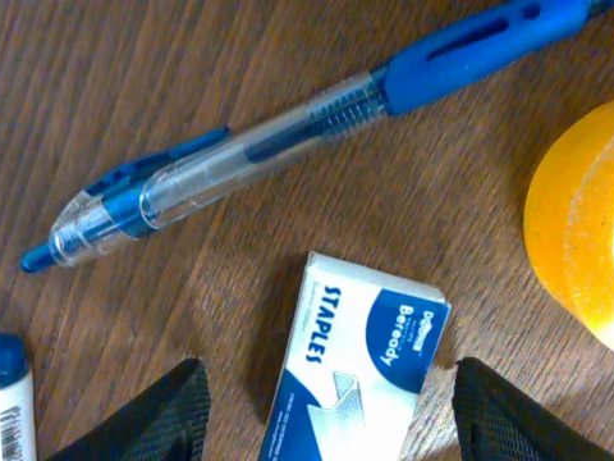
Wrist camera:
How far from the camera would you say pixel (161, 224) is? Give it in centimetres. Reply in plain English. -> From where the picture was taken, pixel (161, 224) is about 9.3 cm away.
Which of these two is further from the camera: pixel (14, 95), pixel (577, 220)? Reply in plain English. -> Of the pair pixel (14, 95) and pixel (577, 220), the one farther out is pixel (14, 95).
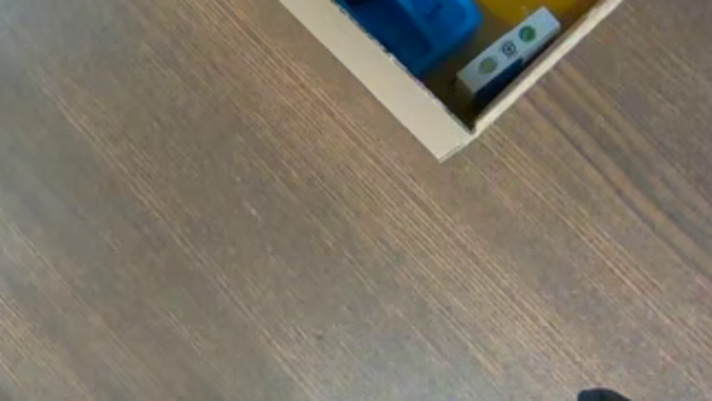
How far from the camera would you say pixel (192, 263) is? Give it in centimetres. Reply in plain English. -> From where the picture was taken, pixel (192, 263) is about 37.0 cm away.
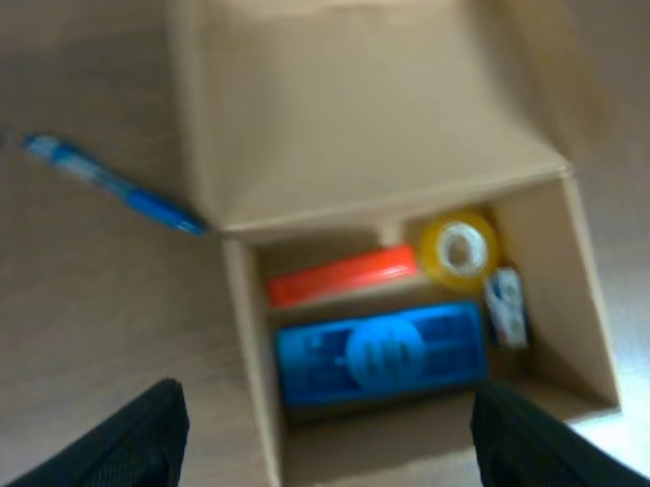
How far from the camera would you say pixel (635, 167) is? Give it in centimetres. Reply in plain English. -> From where the picture was taken, pixel (635, 167) is about 34.6 cm away.
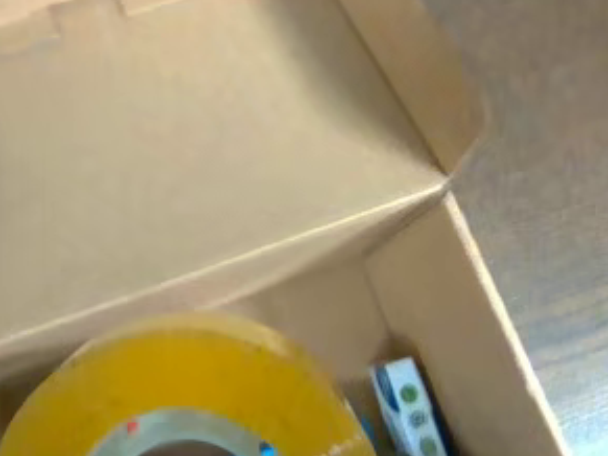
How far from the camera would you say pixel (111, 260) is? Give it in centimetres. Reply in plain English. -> From where the picture was taken, pixel (111, 260) is about 22.2 cm away.
